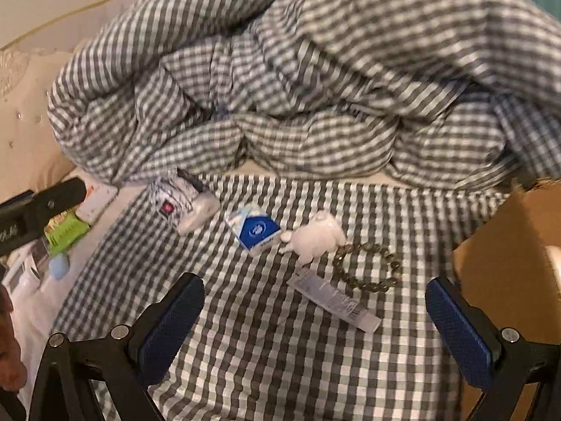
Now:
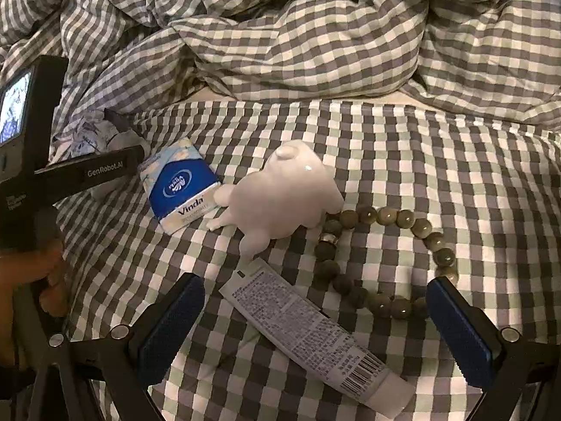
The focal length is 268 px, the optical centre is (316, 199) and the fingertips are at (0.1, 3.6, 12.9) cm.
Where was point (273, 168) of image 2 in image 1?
[313, 224]
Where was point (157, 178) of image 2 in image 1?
[242, 225]
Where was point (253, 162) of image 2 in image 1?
[297, 218]
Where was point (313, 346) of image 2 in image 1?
[334, 302]
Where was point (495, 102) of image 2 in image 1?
[438, 178]
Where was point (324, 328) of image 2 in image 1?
[339, 295]
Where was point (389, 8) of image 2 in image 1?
[374, 125]
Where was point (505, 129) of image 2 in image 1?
[443, 195]
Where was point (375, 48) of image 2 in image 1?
[364, 150]
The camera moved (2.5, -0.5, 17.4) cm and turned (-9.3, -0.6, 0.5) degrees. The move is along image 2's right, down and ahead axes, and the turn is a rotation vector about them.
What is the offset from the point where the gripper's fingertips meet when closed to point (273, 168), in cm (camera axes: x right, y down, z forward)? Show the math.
Same point in image 1: (313, 224)
Lens distortion: small
With the camera's turn undone = (313, 224) rotated by (9.3, 0.6, -0.5) degrees = (316, 180)
Parallax in x = 316 − 273 = 43 px
Pixels from centre = 316 − 316 = 0 px
Depth = (focal length × move right − pixels from centre × move ahead) / parallax = (268 × 2.5 − 0 × 17.4) / 43 = (670 − 0) / 43 = 670 / 43 = 15.6 cm
Right of the camera = (x − centre x) × depth / focal length = (273 − 316) × 15.6 / 268 = -2.5 cm
Down from the camera = (y − centre y) × depth / focal length = (168 − 199) × 15.6 / 268 = -1.8 cm
From the fingertips = (right, down, depth) − fingertips = (-2.5, -1.8, 15.6) − (0.1, 3.6, 12.9) = (-2.6, -5.4, 2.7) cm
Between the fingers? no
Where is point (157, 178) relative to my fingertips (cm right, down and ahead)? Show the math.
Same point in image 1: (242, 225)
Lens distortion: too large to triangulate
Depth by eye ≈ 17.5 cm
Right of the camera ≈ -12.0 cm
Down from the camera ≈ -1.5 cm
From the fingertips = (right, down, depth) − fingertips = (-12.0, -1.5, 17.5) − (0.1, 3.6, 12.9) = (-12.1, -5.1, 4.6) cm
Between the fingers? no
